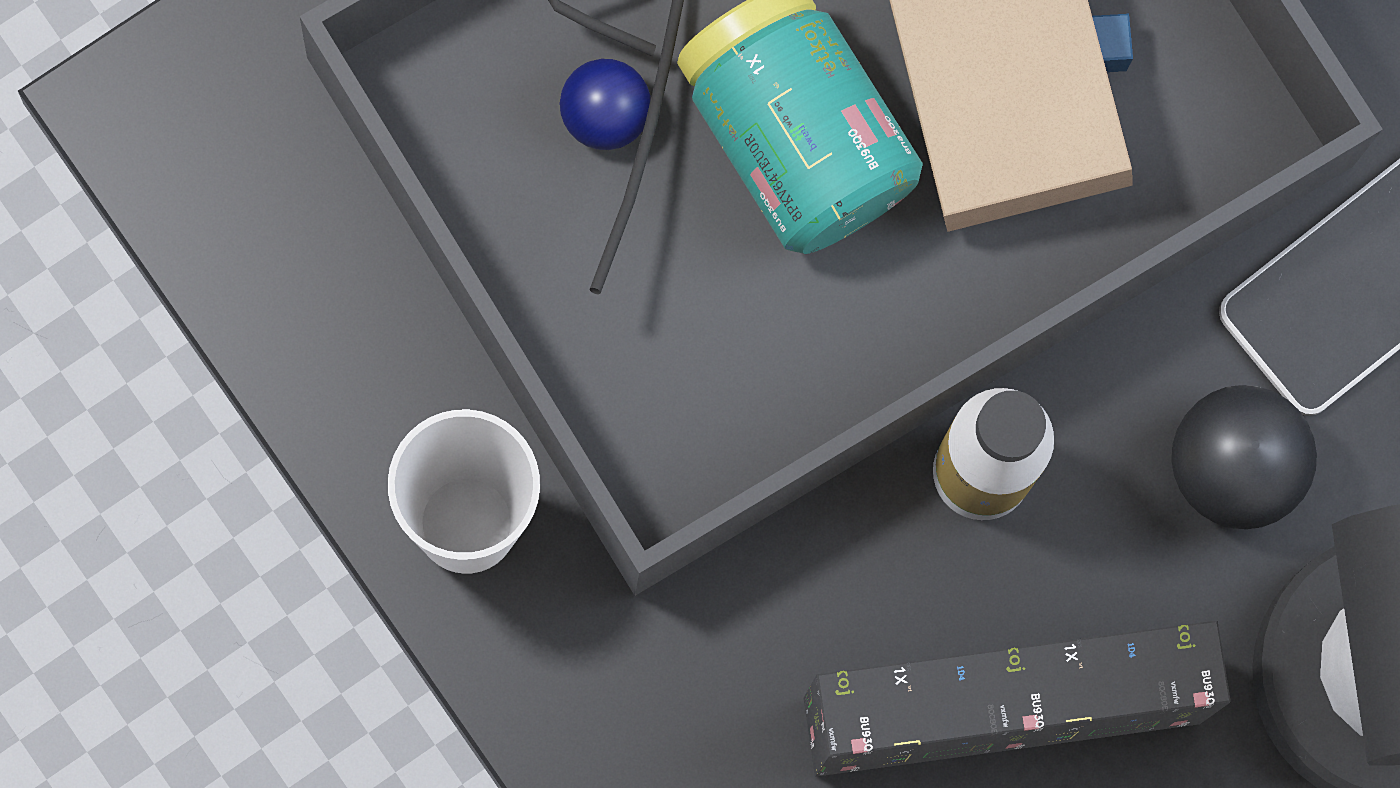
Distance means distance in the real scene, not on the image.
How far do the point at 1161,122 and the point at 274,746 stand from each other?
2.869 feet

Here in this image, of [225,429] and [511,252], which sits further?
[225,429]

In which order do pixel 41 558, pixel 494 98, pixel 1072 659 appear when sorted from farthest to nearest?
pixel 41 558
pixel 494 98
pixel 1072 659

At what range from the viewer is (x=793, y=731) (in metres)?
2.062

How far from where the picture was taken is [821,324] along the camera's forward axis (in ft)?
6.872

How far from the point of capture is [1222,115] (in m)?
2.121

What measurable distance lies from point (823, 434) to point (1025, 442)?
5.95 inches

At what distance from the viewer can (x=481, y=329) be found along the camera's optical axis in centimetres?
205.2

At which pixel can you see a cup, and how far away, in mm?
(464, 488), 2073 mm

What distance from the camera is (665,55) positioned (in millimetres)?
2089

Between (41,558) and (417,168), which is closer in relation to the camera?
(417,168)

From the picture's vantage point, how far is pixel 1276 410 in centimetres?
203.8

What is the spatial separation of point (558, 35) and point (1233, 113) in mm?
323

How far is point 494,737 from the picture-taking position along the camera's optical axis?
2.056 m

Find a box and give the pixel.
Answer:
(1015, 698)

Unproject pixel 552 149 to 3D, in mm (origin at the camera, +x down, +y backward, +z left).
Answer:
(-116, -2105, 70)

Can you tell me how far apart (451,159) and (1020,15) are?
0.276m

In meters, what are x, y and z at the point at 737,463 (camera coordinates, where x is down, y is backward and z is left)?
(0.032, -2.081, -0.018)

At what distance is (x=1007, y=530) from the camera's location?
208.4cm
